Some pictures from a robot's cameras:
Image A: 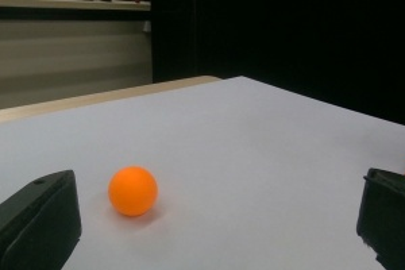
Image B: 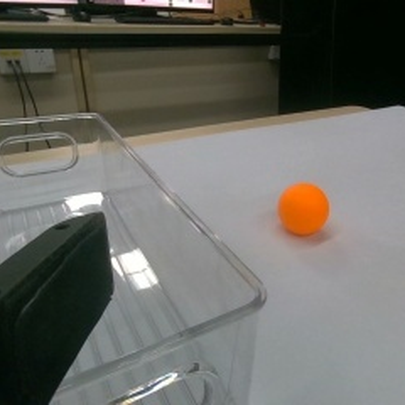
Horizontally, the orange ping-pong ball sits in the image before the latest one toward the left.
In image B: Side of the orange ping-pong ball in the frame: right.
